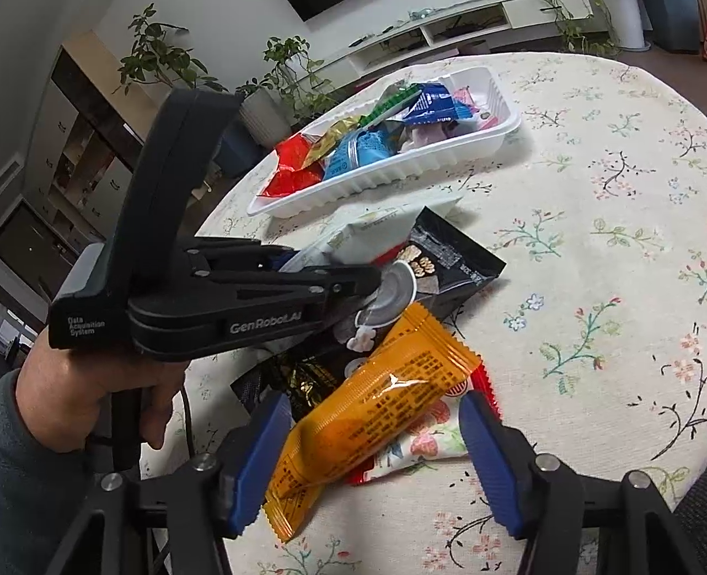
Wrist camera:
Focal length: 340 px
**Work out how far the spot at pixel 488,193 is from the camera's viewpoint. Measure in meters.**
Its depth is about 0.215 meters.

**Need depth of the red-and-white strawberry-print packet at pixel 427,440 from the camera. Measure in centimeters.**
The red-and-white strawberry-print packet at pixel 427,440 sits about 12.1 centimeters away.

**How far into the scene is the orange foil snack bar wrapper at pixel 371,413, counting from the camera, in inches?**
The camera is 4.8 inches from the orange foil snack bar wrapper at pixel 371,413.

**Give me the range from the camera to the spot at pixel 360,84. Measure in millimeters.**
The depth is 1952 millimeters.

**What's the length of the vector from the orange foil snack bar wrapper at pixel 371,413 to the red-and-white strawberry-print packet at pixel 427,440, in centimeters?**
Straight line: 2.5 centimeters.

